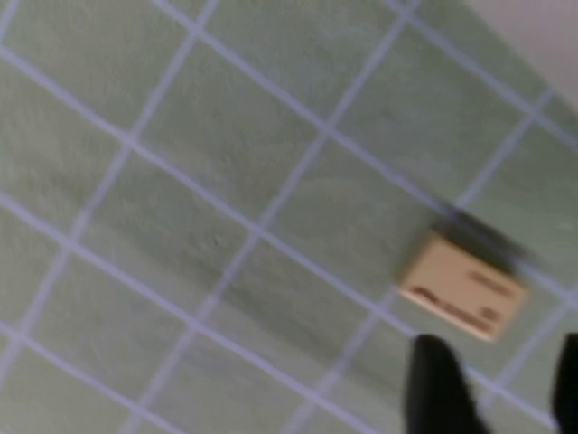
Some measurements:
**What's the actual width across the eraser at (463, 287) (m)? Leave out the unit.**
0.023

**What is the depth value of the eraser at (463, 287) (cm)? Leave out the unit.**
18.4

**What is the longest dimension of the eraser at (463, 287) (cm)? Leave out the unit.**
3.9

